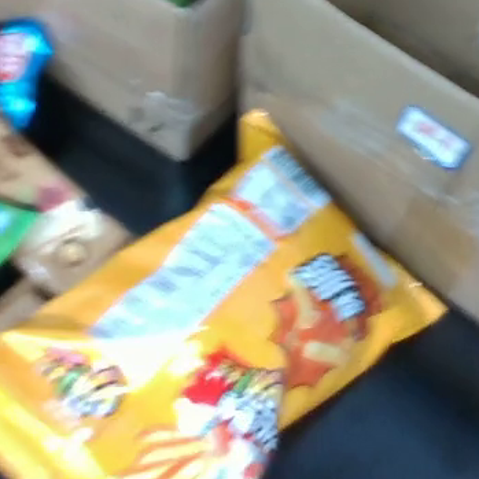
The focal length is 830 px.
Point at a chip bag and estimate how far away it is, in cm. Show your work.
Location: (161, 375)
Edge pixels: (106, 267), (272, 451)
Size in the image = sqrt((272 - 106)**2 + (451 - 267)**2) = 248 px
Real size ~ 13.7 cm
Depth = focal length * real size / size in the image = 830 * 13.7 / 248 = 45.9 cm
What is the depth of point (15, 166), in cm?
53.0
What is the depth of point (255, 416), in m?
0.426
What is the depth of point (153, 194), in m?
0.561
